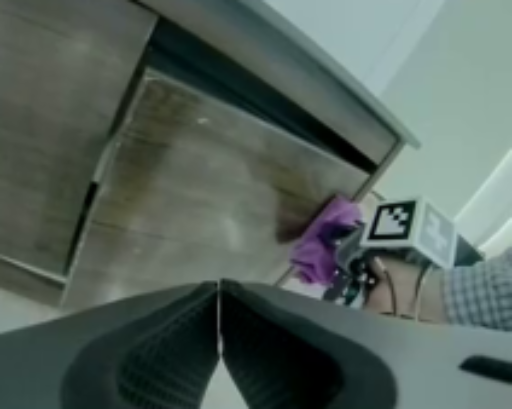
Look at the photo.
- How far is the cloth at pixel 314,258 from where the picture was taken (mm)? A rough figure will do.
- 422 millimetres.
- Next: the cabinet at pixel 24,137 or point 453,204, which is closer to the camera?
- The cabinet at pixel 24,137.
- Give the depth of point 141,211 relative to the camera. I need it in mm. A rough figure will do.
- 323 millimetres.
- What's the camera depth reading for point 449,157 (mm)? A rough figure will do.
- 1461 millimetres.
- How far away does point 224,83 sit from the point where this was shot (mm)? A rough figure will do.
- 291 millimetres.
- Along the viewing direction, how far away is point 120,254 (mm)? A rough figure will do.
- 361 millimetres.
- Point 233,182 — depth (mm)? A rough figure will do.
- 341 millimetres.
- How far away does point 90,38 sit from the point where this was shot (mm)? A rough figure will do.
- 211 millimetres.
